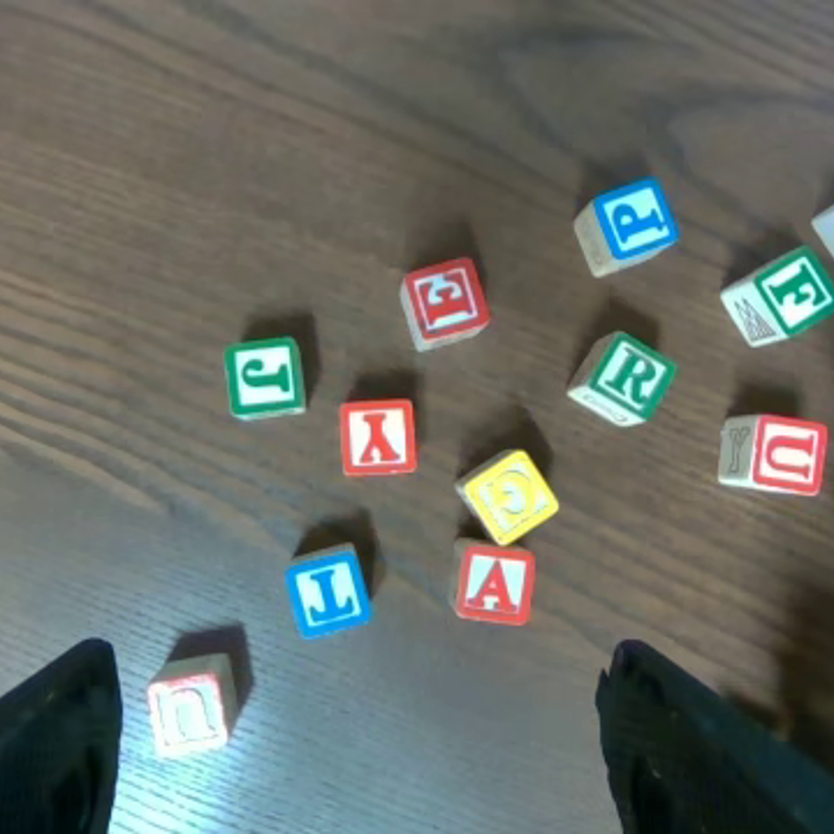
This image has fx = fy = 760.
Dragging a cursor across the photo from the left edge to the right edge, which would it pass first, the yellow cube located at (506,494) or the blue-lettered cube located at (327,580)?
the blue-lettered cube
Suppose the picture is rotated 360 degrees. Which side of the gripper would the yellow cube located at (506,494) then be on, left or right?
right
